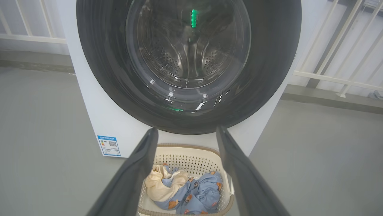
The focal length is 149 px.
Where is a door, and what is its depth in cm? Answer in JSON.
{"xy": [269, 74], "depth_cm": 35.3}
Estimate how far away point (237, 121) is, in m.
0.42
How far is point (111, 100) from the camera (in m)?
0.43
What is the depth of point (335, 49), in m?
1.11
